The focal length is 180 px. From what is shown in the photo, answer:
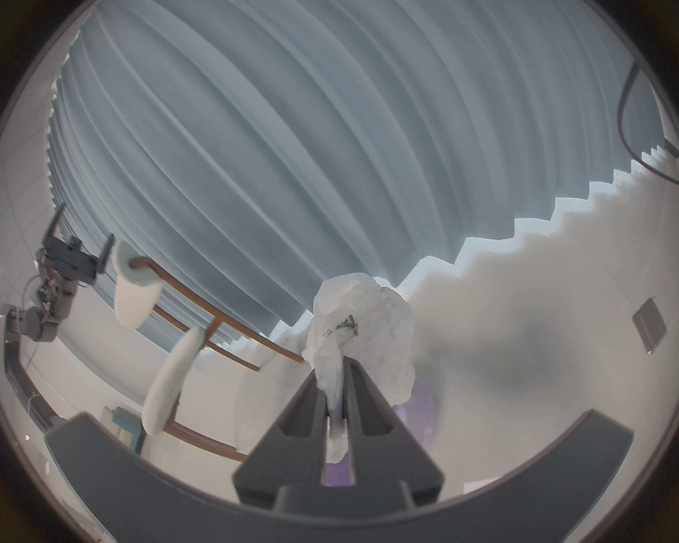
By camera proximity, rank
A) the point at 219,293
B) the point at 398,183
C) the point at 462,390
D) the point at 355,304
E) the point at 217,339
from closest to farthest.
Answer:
the point at 355,304
the point at 462,390
the point at 398,183
the point at 219,293
the point at 217,339

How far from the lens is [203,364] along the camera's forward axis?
4.742 ft

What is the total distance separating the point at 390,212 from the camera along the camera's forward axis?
54.7cm

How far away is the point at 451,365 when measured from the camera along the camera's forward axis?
39.4cm

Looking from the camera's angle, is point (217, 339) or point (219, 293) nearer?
point (219, 293)

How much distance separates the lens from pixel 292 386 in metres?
0.671

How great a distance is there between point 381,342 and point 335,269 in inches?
22.04

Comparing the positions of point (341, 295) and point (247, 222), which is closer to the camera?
point (341, 295)

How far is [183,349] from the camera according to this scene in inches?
15.89

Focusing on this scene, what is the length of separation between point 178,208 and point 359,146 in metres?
0.698

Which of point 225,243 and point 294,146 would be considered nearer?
point 294,146

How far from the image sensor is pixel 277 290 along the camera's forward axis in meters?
0.828

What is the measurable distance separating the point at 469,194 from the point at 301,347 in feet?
2.970

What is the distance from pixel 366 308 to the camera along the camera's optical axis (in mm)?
108

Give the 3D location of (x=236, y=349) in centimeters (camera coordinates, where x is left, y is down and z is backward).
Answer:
(75.8, 57.1, -119.4)

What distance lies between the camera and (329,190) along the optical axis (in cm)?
45.2

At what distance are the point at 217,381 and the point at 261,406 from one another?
0.688 metres

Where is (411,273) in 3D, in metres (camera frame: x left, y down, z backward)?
(-0.275, 0.004, -0.668)

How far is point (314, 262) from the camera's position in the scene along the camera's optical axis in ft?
2.003

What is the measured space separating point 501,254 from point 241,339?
1503 mm

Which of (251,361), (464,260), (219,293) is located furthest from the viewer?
(251,361)

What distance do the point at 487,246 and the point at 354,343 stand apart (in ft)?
2.305

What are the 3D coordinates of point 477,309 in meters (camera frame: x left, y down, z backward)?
(-0.397, 0.107, -0.441)
